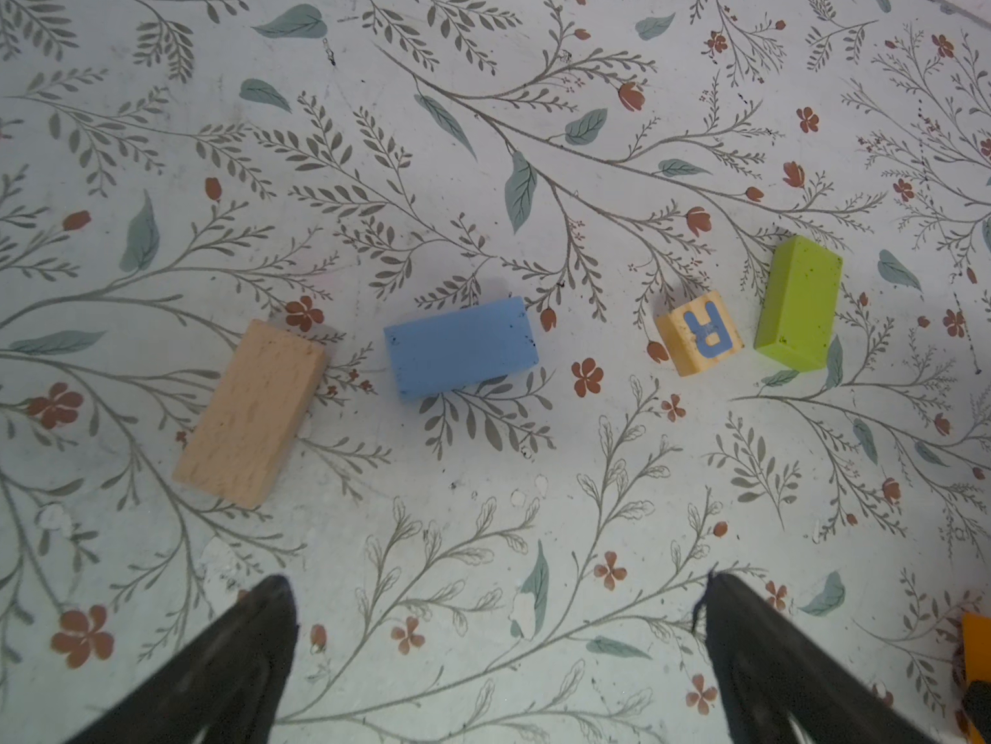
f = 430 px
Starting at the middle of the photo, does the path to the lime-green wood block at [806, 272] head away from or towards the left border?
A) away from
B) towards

A)

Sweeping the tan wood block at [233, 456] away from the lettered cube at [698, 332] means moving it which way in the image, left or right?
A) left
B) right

A)

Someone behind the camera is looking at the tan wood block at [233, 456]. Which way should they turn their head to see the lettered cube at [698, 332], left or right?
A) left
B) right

B)

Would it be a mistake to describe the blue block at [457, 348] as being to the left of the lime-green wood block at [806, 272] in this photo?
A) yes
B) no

B)

